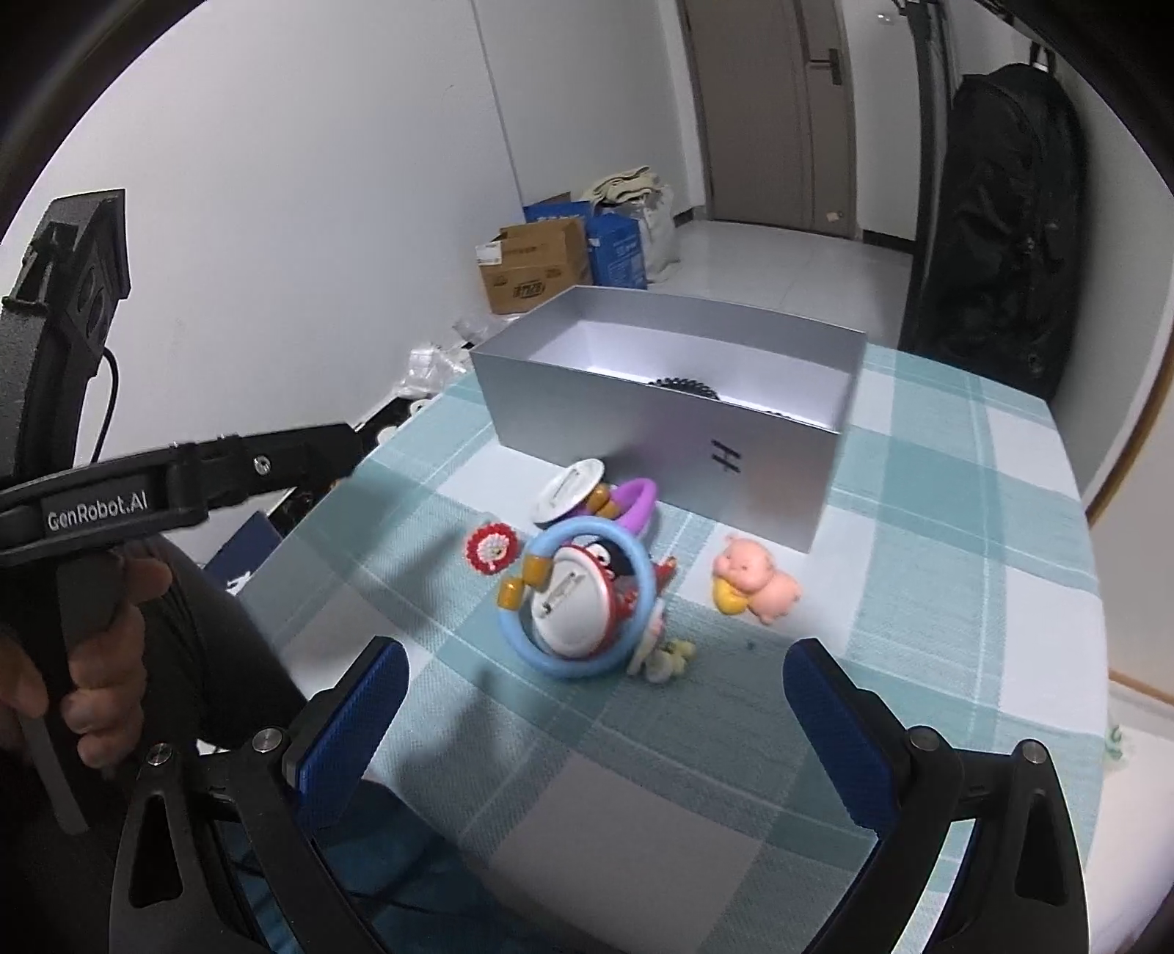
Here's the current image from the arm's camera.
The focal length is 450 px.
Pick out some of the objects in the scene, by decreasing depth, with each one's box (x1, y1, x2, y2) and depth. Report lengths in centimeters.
blue box: [524, 201, 647, 289]; 122.0 cm
white plastic bag: [453, 313, 519, 346]; 112.8 cm
brown cardboard box: [477, 218, 592, 314]; 103.6 cm
white plastic bag: [395, 345, 470, 399]; 103.2 cm
purple ring: [610, 478, 657, 536]; 19.6 cm
red and white badge: [465, 522, 520, 575]; 19.0 cm
pink pig figurine: [712, 535, 802, 625]; 15.4 cm
silver rectangular box: [473, 286, 866, 552]; 15.2 cm

